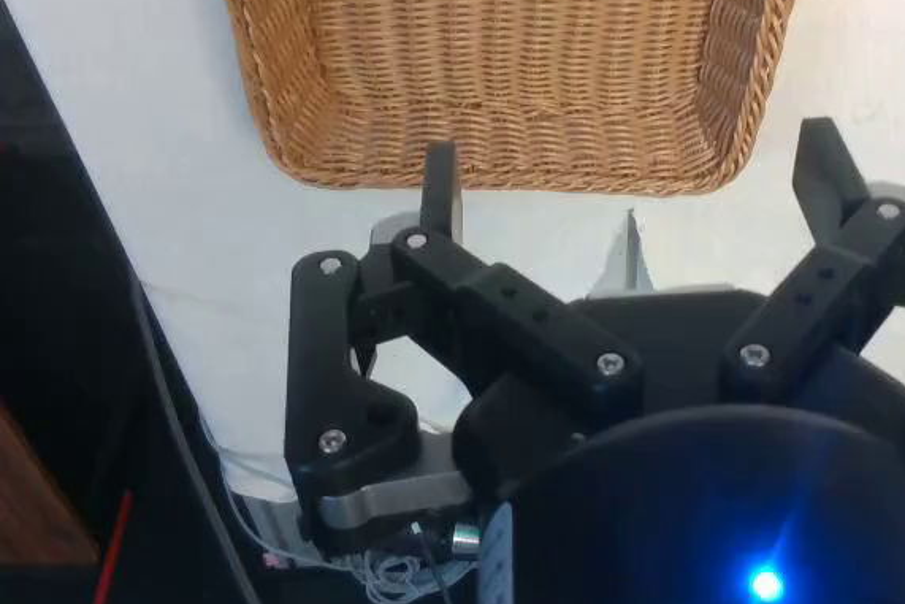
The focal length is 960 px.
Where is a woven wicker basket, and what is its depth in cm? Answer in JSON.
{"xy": [587, 37], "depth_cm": 59.0}
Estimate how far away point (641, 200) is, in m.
0.698
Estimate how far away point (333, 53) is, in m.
0.591
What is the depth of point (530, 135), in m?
0.621
